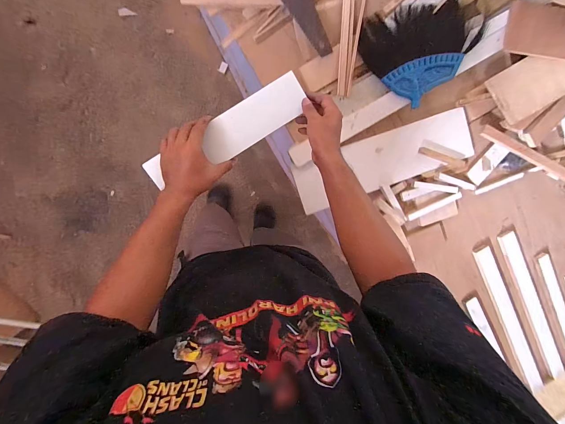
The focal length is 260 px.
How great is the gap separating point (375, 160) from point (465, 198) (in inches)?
12.63

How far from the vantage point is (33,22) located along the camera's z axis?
1.161 meters

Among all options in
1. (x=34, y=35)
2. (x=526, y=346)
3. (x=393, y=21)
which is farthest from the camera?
(x=34, y=35)

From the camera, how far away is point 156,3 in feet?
3.969

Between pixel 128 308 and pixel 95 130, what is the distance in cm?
132.0

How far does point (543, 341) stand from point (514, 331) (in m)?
0.121

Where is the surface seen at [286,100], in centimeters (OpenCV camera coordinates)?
(0.8, -21.6, 50.4)

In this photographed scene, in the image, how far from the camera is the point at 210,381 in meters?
0.252

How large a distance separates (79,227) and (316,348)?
1.549 metres

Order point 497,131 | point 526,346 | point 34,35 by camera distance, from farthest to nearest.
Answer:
point 34,35 → point 526,346 → point 497,131

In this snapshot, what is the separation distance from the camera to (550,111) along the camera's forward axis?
0.722 m

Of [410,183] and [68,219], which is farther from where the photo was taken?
[68,219]

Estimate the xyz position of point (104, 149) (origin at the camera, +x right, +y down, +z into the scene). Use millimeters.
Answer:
(-916, -328, 1374)

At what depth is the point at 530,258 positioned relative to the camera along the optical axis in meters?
0.840

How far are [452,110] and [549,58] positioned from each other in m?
0.262

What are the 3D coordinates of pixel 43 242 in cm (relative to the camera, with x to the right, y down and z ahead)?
(-118.3, 14.5, 134.2)

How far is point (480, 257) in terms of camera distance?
2.676 ft

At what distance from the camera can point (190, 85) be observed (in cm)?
132.9

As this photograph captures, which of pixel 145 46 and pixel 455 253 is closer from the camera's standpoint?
pixel 455 253

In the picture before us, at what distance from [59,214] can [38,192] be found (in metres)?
0.134

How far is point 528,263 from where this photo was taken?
84.2 centimetres

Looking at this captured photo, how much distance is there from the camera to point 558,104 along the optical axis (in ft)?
2.354

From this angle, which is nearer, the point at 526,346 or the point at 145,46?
the point at 526,346
